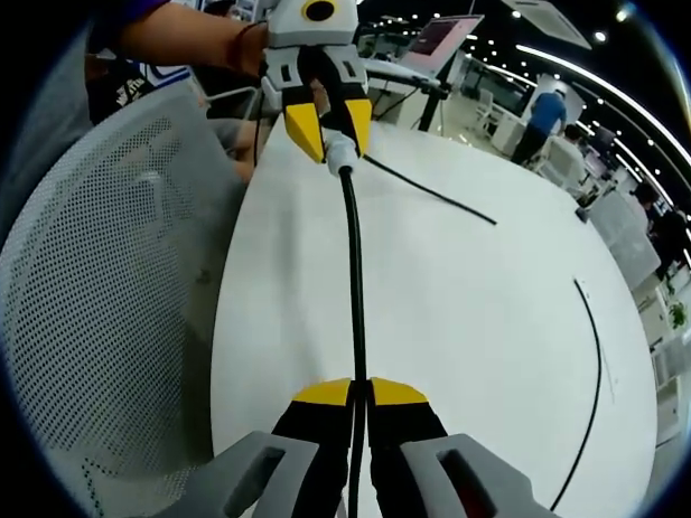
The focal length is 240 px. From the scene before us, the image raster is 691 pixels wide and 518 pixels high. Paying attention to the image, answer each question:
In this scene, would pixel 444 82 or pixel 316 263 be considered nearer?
pixel 316 263

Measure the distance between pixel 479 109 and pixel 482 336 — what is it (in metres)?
4.524

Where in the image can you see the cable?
(355, 279)

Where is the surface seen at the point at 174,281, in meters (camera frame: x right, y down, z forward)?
(-0.150, 0.018, 0.168)

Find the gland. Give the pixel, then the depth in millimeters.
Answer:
(339, 159), 145 millimeters

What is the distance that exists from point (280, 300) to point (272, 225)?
94 millimetres

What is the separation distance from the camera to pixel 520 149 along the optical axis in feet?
7.870

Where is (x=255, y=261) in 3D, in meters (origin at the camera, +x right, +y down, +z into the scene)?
(-0.088, 0.002, 0.223)

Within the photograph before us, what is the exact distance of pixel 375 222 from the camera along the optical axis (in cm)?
28.6

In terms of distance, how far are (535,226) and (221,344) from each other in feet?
1.875

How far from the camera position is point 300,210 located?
27.6 cm

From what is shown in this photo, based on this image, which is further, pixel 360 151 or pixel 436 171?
pixel 436 171

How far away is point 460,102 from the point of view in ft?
12.919

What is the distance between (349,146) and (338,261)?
11.9 centimetres

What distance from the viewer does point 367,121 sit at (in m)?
0.159

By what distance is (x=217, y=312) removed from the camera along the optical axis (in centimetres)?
18.2

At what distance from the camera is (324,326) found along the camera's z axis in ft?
0.637

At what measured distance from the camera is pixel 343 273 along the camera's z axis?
0.231 m

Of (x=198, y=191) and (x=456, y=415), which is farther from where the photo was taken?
(x=198, y=191)
